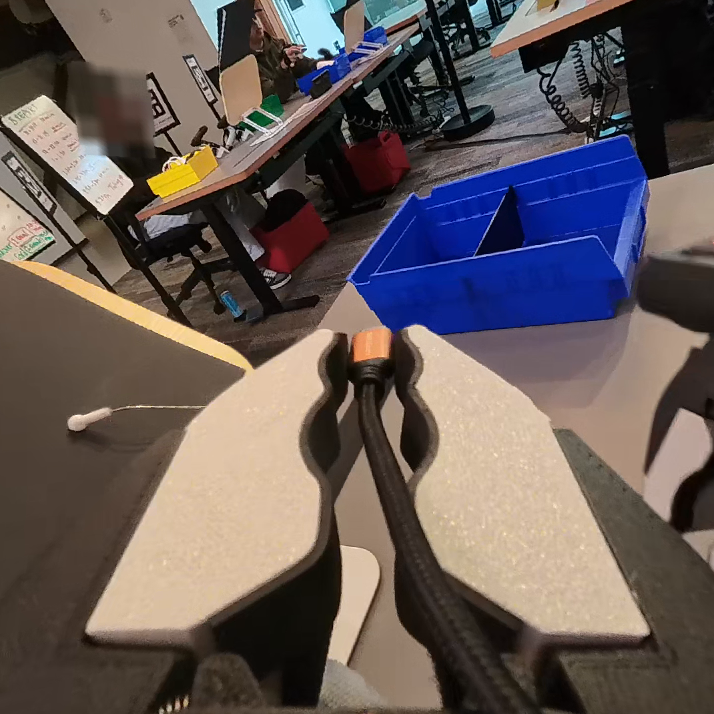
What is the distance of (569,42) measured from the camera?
1620mm

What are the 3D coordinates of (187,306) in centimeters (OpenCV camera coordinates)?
(-113.5, -33.2, 366.5)

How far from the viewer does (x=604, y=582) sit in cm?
6.6

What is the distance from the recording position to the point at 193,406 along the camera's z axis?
1.232ft

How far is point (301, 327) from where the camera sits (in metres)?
2.60

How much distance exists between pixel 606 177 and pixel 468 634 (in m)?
0.68

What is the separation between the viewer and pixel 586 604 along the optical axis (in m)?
0.06

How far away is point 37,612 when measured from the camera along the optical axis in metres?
0.06

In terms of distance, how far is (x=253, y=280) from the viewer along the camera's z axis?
109.04 inches

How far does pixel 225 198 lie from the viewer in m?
2.88

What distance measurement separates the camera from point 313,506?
0.08 meters

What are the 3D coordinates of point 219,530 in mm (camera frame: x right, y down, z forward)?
(-19, 24, 74)

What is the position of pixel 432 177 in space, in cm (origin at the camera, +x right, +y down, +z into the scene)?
(48.0, -112.1, 342.9)
